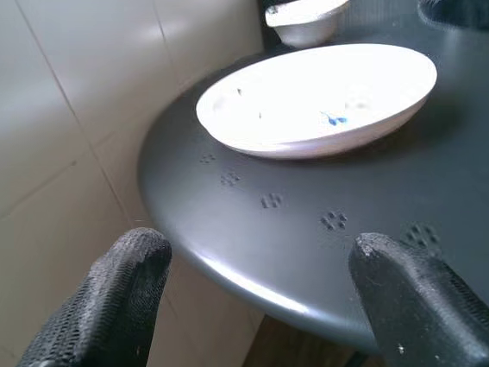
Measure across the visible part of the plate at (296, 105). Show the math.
True size ≈ 21.0 cm
Edge pixels: (199, 122), (436, 82)
Size in pixels = √((436 - 199)² + (122 - 82)²) = 240 px
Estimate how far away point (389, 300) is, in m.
0.082
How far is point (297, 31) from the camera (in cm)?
57.4
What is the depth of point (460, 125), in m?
0.295
